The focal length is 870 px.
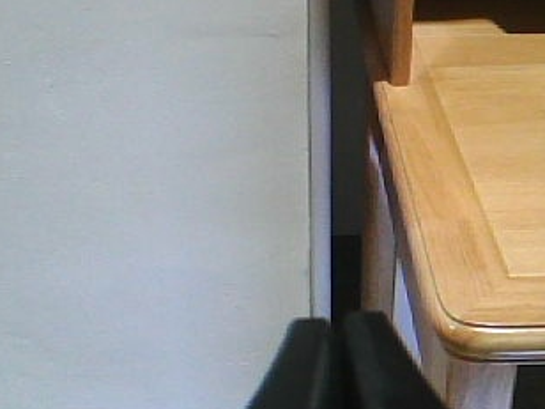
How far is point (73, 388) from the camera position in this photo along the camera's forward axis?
850 millimetres

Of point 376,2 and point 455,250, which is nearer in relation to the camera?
point 455,250

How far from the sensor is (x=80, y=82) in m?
0.693

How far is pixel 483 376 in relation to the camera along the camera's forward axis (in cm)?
46.1

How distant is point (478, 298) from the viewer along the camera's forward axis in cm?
45.5

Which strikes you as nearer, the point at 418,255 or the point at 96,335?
the point at 418,255

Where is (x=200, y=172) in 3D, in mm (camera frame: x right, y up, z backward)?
(-59, 27, -733)

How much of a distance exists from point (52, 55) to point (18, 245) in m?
0.181

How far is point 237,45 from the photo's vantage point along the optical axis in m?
0.674

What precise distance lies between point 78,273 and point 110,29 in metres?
0.230

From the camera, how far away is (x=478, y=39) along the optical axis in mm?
772

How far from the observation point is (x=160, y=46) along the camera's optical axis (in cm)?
67.5

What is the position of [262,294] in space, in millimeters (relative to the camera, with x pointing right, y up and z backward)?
(-8, -81, -796)

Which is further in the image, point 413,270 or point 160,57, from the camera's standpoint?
point 160,57

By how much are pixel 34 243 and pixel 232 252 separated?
16.9 centimetres

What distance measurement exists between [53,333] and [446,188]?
1.402ft

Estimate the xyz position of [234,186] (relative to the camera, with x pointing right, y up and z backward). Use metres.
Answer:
(-0.032, 0.015, -0.740)

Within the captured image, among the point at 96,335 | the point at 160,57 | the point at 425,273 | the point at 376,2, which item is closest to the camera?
the point at 425,273

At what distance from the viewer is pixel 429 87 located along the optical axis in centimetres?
68.9

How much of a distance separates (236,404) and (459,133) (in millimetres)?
379

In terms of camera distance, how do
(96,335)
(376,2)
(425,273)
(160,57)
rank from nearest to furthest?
1. (425,273)
2. (160,57)
3. (376,2)
4. (96,335)

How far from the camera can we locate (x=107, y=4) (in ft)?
2.161

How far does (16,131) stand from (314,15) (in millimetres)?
256
